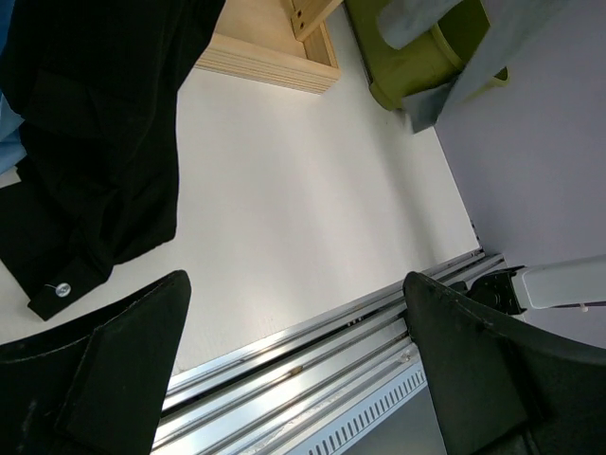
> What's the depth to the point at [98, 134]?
about 25.7 cm
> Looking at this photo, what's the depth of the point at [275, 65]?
about 52.9 cm
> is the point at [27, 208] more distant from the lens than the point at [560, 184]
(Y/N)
N
